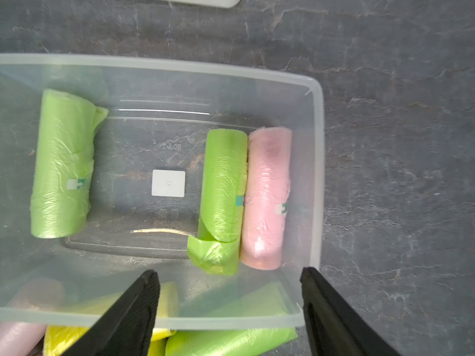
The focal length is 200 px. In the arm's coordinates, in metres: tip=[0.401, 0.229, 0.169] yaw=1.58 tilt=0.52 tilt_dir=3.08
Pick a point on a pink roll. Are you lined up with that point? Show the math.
Pink roll: at (269, 141)
Where the gripper would land: (224, 231)
Error right in the image ≈ 0.045 m
Error up in the image ≈ 0.088 m
Image right, in the arm's axes = (cos(yaw), sin(yaw)) = (cos(1.58), sin(1.58)) = (-0.009, 1.000)
Image up, in the arm's axes = (-sin(yaw), cos(yaw)) = (-1.000, -0.009)
Move = error right × image right + error up × image up = 0.045 × (-0.009, 1.000) + 0.088 × (-1.000, -0.009) = (-0.088, 0.044) m
Target = tip + move = (0.401, 0.229) + (-0.088, 0.044) = (0.313, 0.273) m
Distance to move = √((-0.088)² + 0.044²) = 0.098 m
Lined up (within 0.02 m)? 0.098 ≥ 0.02, so no
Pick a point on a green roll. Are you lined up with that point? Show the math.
Green roll: at (71, 117)
Where the gripper would land: (224, 231)
Error right in the image ≈ -0.163 m
Error up in the image ≈ 0.109 m
Image right, in the arm's axes = (cos(yaw), sin(yaw)) = (cos(1.58), sin(1.58)) = (-0.009, 1.000)
Image up, in the arm's axes = (-sin(yaw), cos(yaw)) = (-1.000, -0.009)
Move = error right × image right + error up × image up = -0.163 × (-0.009, 1.000) + 0.109 × (-1.000, -0.009) = (-0.108, -0.164) m
Target = tip + move = (0.401, 0.229) + (-0.108, -0.164) = (0.293, 0.065) m
Distance to move = √((-0.108)² + (-0.164)²) = 0.196 m
Lined up (within 0.02 m)? 0.196 ≥ 0.02, so no
